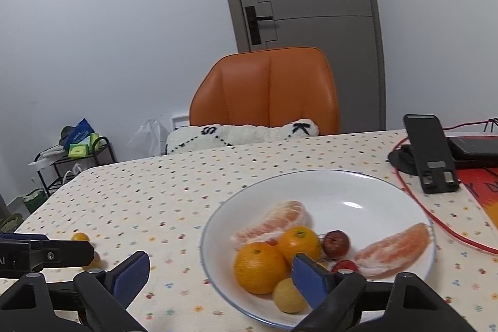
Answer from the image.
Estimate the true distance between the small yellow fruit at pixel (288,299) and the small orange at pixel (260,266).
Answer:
1.3 inches
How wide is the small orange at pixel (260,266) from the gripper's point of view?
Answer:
1.6 inches
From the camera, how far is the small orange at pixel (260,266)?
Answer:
8.1 inches
